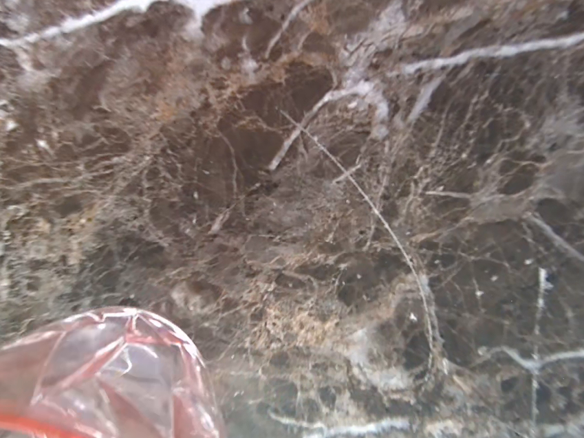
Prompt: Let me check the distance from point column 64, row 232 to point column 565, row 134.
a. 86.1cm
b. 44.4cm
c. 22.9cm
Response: c. 22.9cm

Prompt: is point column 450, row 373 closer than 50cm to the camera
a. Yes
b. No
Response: a. Yes

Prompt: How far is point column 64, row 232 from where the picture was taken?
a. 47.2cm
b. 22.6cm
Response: b. 22.6cm

